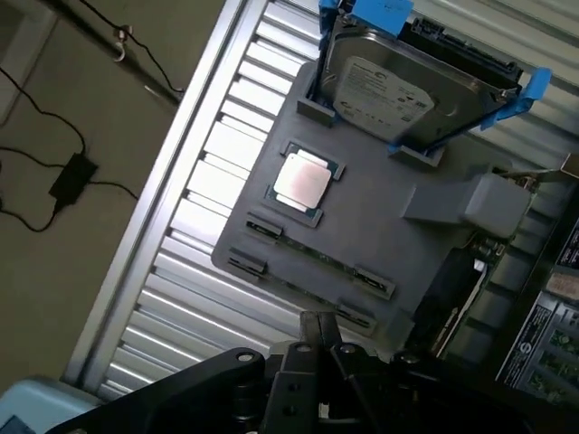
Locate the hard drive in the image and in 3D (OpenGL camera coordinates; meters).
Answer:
(398, 85), at (0.065, 0.081, -0.211)

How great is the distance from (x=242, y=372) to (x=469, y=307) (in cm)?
21.4

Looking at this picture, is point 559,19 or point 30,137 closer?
point 559,19

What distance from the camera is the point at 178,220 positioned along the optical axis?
339 mm

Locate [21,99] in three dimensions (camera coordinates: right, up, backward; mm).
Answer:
(-912, 414, -1200)

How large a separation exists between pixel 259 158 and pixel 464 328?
0.834 ft

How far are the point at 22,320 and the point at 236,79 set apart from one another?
1356 millimetres

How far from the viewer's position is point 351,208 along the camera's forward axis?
0.326 m

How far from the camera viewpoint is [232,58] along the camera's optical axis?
13.11 inches

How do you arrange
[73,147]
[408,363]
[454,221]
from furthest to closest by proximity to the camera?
[73,147] → [454,221] → [408,363]

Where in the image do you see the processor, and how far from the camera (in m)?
(303, 180), 0.312 m

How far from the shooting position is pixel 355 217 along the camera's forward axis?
0.326 metres

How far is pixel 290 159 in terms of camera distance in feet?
1.022

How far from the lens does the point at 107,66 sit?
1.184m

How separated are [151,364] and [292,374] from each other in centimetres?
30.5

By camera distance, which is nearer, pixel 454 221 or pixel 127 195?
pixel 454 221

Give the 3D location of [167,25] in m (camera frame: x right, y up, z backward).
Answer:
(-0.406, 0.656, -1.183)

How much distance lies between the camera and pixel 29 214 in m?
1.217

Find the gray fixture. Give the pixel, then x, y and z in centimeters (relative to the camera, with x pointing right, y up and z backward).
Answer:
(381, 226), at (8.5, -0.5, -32.6)

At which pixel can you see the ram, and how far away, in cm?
(317, 257), 32.8 cm

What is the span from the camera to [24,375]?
1.250 m
